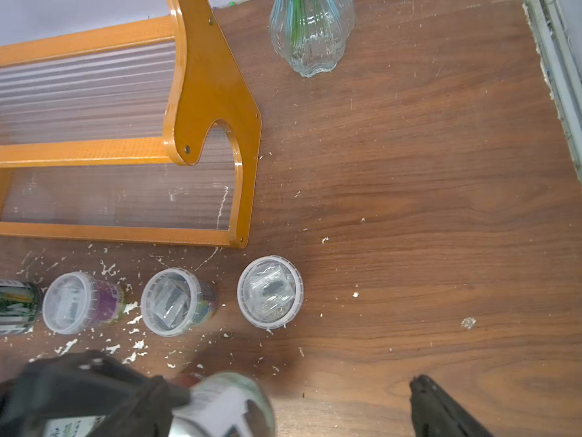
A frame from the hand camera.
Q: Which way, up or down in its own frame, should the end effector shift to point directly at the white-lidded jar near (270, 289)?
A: Down
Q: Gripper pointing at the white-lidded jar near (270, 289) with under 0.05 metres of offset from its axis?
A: No
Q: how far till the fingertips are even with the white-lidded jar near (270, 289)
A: 0.170 metres
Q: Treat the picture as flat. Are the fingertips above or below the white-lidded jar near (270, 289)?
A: Below
